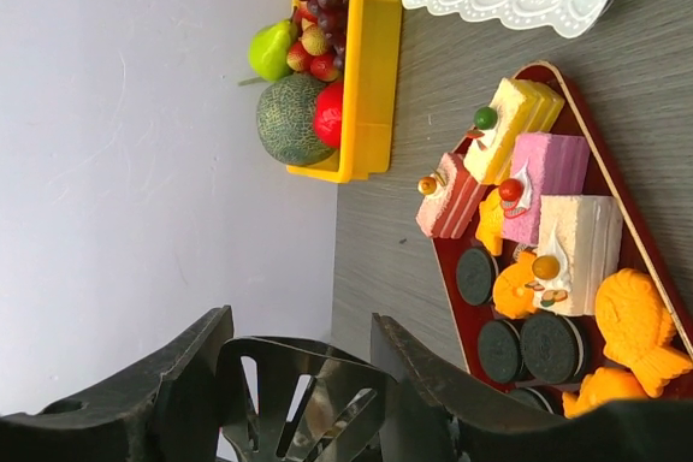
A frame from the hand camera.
- If the camera panned left, would the dark red tray near (640, 255)'s distance from the centre of the view grow?
A) yes B) no
- A
- After mirroring the image left-to-right, which would appear higher, the black round pastry near (478, 267) or the pink pastry near (550, 163)?
A) the black round pastry B) the pink pastry
- B
- To get the pink pastry near (550, 163) more centred, should the arm rotate the camera a bit left?
A) yes B) no
- B
